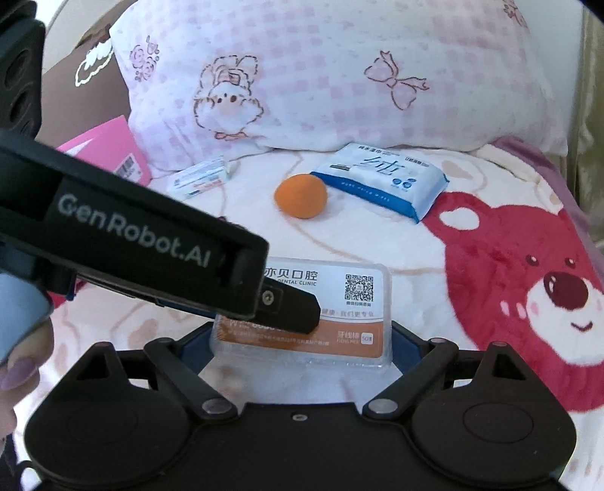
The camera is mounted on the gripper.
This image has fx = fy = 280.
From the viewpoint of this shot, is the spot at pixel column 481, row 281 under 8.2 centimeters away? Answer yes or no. No
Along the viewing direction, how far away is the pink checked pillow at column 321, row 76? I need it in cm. That's 27.6 centimeters.
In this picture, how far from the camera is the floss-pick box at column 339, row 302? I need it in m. Maybe 0.125 meters.
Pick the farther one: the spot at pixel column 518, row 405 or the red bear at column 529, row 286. the red bear at column 529, row 286
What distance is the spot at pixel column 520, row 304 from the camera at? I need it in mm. It's roughly 152 millimeters from the lens.
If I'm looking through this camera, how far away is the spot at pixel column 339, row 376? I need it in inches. I'd say 6.0 inches.
